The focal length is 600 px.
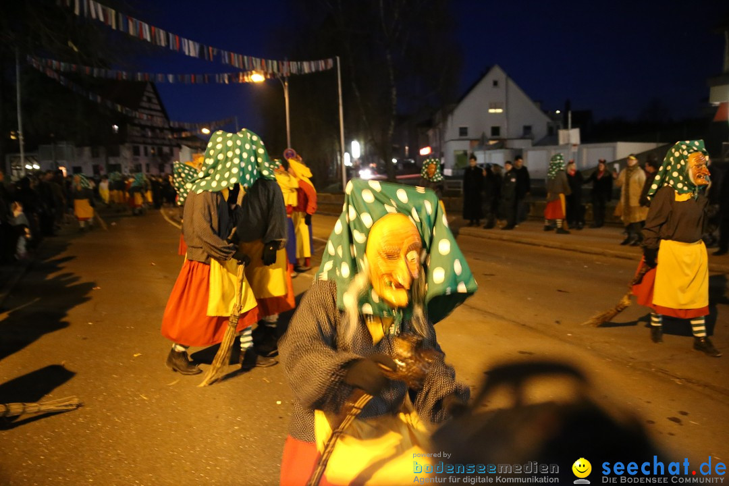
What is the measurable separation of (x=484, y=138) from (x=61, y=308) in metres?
32.3

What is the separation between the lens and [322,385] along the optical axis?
6.67ft

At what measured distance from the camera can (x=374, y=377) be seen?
77.0 inches

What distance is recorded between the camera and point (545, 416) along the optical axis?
439 cm

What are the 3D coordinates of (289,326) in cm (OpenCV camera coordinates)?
(-28, 31, 227)

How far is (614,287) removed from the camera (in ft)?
29.6

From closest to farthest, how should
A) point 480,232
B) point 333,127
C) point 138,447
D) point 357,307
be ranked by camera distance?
point 357,307 < point 138,447 < point 480,232 < point 333,127

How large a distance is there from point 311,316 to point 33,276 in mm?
10662

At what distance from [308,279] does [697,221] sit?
6.00 m

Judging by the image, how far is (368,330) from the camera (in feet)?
7.26

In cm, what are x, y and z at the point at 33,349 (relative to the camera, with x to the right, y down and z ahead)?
(-348, 112, 633)

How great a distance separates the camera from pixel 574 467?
3715 millimetres

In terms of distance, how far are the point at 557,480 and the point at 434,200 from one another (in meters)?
2.27

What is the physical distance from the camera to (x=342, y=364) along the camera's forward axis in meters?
2.02

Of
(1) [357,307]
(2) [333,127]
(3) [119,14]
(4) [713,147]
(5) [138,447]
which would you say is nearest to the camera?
(1) [357,307]

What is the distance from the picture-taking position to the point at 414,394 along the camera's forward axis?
2371 mm

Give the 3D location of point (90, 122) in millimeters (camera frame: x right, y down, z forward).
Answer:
(-15813, -6961, 34844)

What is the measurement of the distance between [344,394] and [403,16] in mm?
32719

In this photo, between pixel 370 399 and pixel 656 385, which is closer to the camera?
pixel 370 399

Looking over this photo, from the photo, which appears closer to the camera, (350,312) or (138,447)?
(350,312)

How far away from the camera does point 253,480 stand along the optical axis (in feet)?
11.9

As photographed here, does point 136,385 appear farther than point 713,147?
No

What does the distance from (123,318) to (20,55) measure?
38.7 feet
